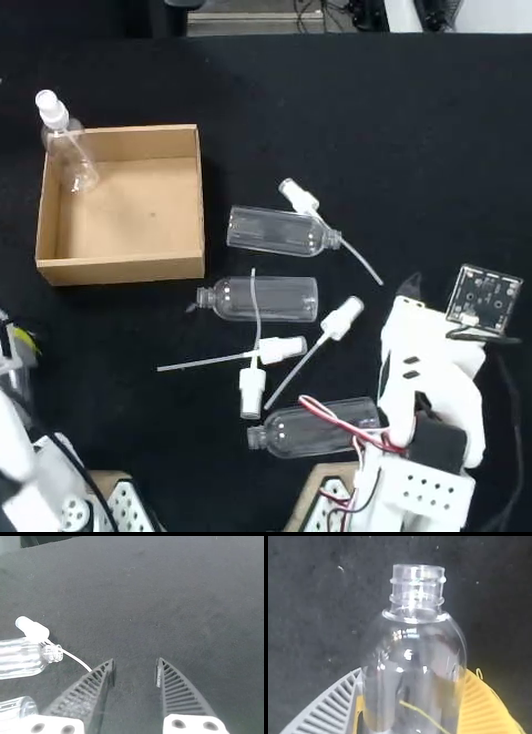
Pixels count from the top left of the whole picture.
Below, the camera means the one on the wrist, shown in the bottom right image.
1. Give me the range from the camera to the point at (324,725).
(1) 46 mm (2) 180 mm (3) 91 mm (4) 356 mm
(3)
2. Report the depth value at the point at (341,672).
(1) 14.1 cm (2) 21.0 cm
(1)
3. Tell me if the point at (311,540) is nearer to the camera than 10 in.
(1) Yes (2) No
(1)
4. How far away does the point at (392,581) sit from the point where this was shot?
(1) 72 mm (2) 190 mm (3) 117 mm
(3)
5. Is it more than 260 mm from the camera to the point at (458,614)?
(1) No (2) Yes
(1)
